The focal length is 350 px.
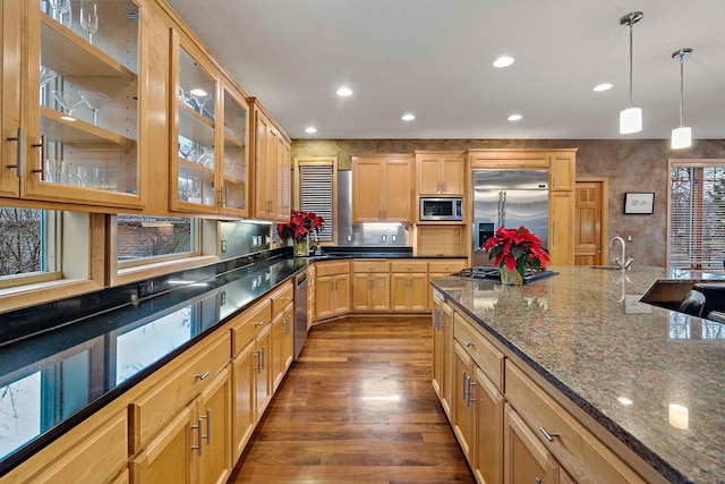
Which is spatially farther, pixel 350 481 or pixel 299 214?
pixel 299 214

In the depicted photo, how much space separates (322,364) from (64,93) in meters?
2.69

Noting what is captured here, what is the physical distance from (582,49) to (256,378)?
10.9ft

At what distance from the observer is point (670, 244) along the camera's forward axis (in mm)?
5477

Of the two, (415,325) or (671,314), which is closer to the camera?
(671,314)

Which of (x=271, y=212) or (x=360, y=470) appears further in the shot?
(x=271, y=212)

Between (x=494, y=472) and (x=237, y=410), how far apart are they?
1188 millimetres

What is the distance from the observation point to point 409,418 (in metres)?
2.31

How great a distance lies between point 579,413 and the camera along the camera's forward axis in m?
0.82

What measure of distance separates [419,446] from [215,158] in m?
2.17

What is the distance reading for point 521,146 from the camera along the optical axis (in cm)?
530

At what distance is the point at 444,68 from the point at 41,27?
108 inches

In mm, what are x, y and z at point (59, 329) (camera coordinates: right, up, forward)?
(-1150, -331, 1312)

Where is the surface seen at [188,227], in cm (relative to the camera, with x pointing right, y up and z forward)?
(-134, 11, 266)

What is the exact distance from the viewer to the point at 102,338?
3.94 feet

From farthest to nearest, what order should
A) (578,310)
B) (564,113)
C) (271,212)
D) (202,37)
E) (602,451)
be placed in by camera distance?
(564,113) > (271,212) > (202,37) > (578,310) > (602,451)

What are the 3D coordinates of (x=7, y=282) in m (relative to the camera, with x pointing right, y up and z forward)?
(-1.29, -0.15, 1.25)

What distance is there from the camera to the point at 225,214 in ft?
7.70

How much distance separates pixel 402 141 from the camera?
534 centimetres

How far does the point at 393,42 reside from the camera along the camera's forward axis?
2.59 metres

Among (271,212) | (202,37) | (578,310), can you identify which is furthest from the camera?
(271,212)

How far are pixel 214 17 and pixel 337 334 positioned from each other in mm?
3268

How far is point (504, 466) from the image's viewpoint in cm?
125
